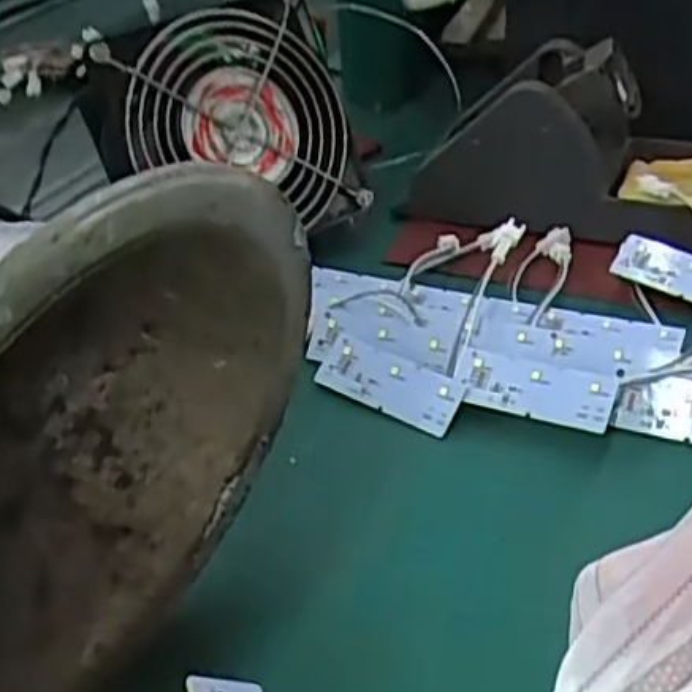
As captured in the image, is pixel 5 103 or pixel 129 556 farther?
pixel 5 103

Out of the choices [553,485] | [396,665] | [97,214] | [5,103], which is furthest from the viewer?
[5,103]

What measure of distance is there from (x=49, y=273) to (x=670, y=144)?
0.421 m

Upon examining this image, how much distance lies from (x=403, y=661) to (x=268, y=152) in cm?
27.5

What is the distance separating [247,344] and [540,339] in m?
0.164

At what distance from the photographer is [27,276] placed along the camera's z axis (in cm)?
17.3

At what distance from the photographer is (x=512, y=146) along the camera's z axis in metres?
0.481

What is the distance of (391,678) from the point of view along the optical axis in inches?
11.48

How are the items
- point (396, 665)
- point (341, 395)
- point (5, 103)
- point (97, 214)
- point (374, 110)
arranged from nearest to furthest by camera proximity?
point (97, 214) → point (396, 665) → point (341, 395) → point (374, 110) → point (5, 103)

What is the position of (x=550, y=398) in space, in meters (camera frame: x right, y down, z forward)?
(0.081, 0.021, 0.372)

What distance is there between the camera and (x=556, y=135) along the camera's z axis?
471mm

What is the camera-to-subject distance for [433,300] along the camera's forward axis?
17.39 inches

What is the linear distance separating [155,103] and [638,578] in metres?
0.349

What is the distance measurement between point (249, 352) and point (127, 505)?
68 millimetres

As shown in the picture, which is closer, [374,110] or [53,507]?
[53,507]

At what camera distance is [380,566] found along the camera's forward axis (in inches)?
13.06

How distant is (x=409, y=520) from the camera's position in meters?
0.344

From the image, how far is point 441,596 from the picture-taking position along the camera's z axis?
31.5 centimetres

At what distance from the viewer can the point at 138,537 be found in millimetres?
306

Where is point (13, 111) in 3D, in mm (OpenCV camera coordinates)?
(-266, -187, 763)

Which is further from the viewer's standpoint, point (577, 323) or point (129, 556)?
point (577, 323)

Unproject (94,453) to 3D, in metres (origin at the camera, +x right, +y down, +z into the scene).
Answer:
(-0.081, 0.035, 0.304)
